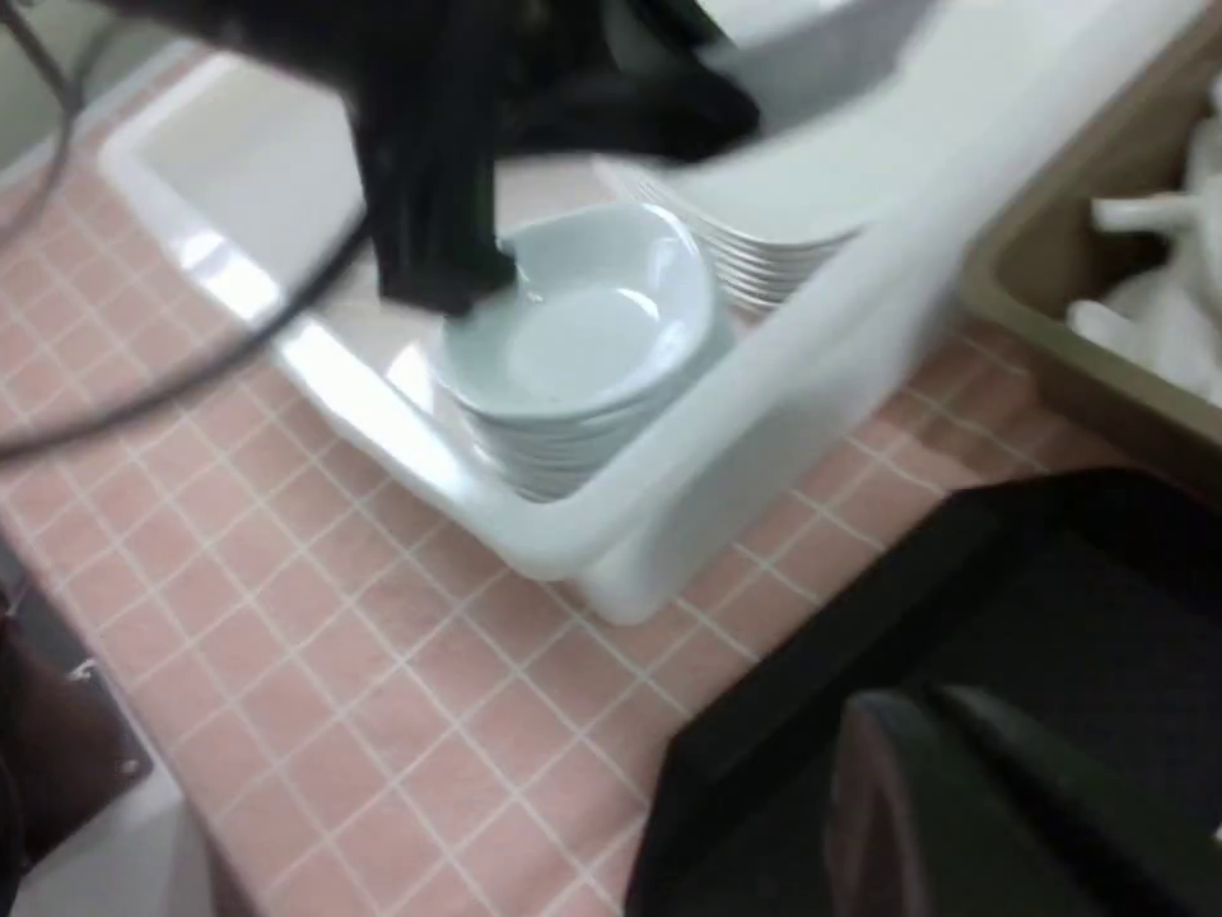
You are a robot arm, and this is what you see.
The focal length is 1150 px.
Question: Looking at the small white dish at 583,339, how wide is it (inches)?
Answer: Approximately 4.8 in.

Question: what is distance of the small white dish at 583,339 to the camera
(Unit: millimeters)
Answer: Approximately 493 mm.

